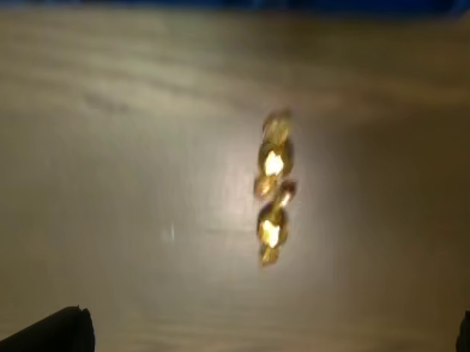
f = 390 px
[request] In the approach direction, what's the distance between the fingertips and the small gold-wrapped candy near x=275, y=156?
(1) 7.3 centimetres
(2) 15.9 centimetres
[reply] (2) 15.9 centimetres
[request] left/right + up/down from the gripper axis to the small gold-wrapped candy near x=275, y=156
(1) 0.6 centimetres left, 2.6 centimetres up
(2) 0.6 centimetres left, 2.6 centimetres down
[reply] (2) 0.6 centimetres left, 2.6 centimetres down
